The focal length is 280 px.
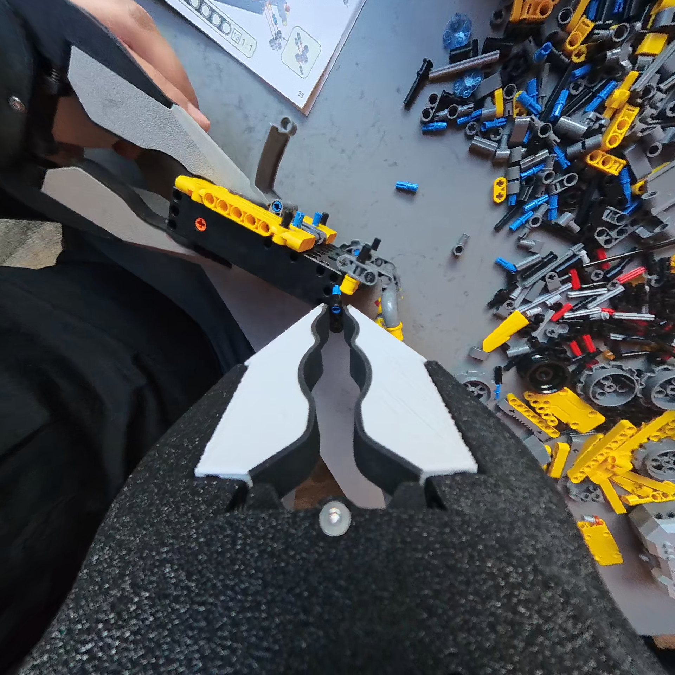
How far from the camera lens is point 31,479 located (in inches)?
9.48

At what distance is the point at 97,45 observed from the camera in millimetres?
125

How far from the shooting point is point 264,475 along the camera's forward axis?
0.209 ft

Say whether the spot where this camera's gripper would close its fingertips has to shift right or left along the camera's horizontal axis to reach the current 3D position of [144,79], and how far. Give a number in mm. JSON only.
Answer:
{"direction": "left", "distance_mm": 90}

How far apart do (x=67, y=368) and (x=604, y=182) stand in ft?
1.568

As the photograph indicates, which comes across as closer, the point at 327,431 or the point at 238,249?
the point at 238,249

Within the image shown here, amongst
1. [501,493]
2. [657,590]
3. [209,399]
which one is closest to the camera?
[501,493]

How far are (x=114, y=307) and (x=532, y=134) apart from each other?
1.465 feet

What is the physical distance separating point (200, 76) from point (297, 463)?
0.281 m

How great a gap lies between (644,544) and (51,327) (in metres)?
0.615

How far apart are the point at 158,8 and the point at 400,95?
182 mm

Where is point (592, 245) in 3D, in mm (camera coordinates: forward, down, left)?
(197, -64, -177)

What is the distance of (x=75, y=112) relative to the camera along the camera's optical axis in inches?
6.26

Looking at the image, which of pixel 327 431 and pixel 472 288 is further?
pixel 327 431

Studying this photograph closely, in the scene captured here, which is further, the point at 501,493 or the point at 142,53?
the point at 142,53

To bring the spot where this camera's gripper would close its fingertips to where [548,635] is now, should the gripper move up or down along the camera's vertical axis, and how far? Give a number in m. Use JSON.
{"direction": "down", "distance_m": 0.055}

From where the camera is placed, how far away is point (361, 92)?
19.4cm

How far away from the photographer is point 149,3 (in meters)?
0.200

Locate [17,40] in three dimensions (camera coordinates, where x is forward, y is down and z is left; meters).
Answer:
(0.120, -0.126, 0.136)

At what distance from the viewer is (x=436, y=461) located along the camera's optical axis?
0.216 feet

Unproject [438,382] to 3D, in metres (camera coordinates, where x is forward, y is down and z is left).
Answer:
(0.089, 0.014, -0.032)

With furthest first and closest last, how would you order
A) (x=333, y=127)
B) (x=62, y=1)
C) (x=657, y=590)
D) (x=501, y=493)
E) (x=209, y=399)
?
(x=657, y=590) → (x=333, y=127) → (x=62, y=1) → (x=209, y=399) → (x=501, y=493)

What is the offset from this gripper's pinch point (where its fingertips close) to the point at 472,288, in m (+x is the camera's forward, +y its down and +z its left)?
(0.075, -0.025, -0.109)

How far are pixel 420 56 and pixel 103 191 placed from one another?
0.686 feet

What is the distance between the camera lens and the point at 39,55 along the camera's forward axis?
128 millimetres

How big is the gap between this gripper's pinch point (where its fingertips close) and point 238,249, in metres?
0.067

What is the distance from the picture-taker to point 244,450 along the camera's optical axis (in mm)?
68
